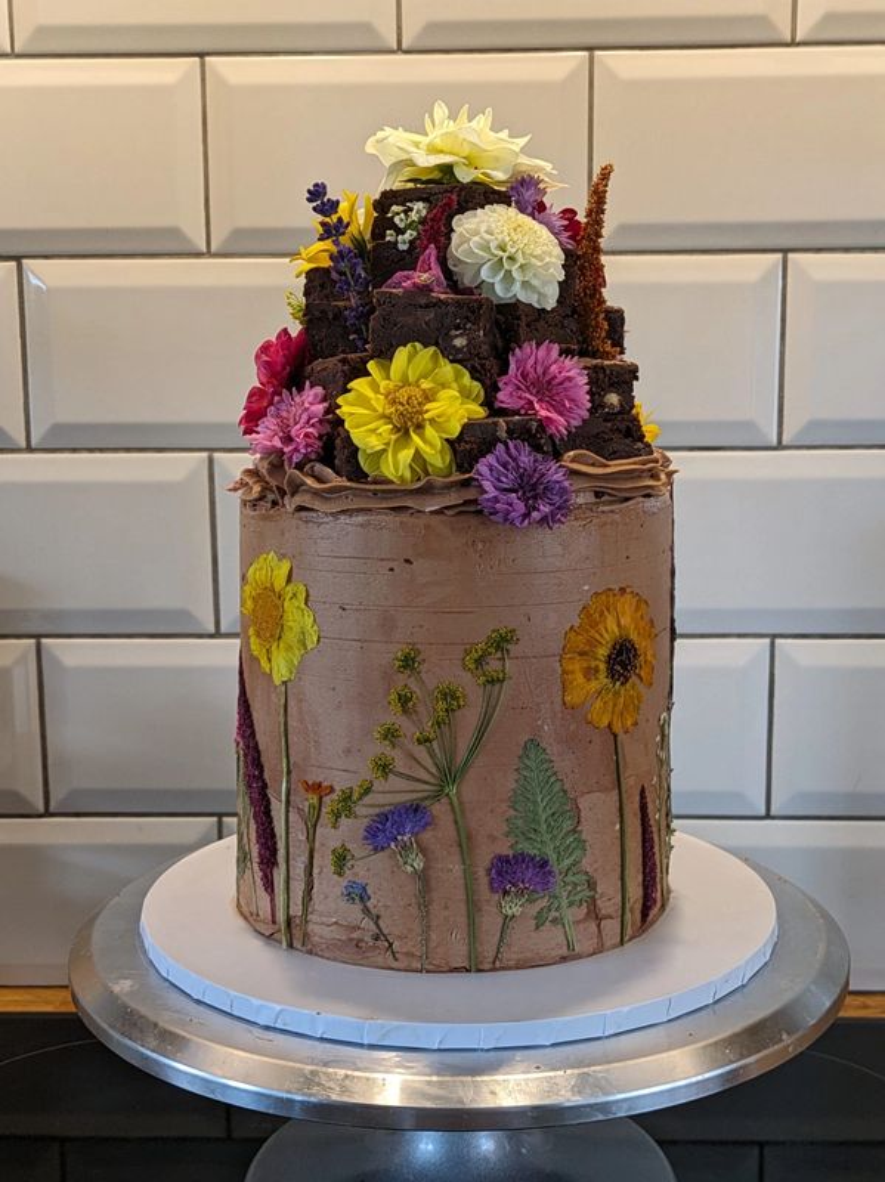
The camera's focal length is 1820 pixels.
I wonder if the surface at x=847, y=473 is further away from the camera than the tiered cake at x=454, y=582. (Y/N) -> Y.
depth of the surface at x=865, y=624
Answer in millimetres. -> Roughly 992 millimetres.
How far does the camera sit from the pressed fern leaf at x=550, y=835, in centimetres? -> Roughly 70.6 centimetres.
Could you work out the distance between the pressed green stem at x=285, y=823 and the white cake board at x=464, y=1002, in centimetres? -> Roughly 10.8 centimetres.
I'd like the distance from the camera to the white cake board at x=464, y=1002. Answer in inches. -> Roughly 26.6 inches.
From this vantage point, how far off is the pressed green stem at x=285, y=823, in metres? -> Roughly 0.730 metres.
